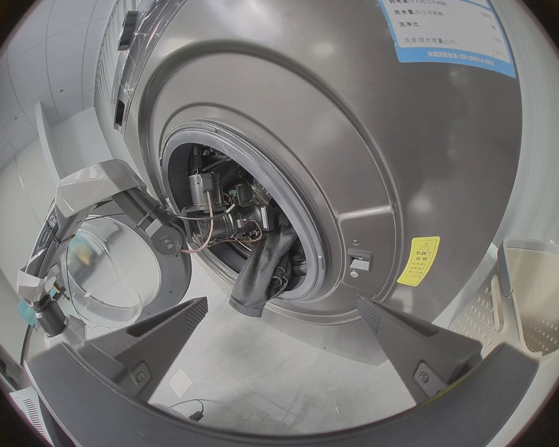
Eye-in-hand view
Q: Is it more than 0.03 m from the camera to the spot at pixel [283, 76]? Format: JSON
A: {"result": true}
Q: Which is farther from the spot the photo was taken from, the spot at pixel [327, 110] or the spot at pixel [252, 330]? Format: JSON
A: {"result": "spot at pixel [252, 330]"}
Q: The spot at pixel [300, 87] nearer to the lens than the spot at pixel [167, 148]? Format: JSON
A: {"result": true}
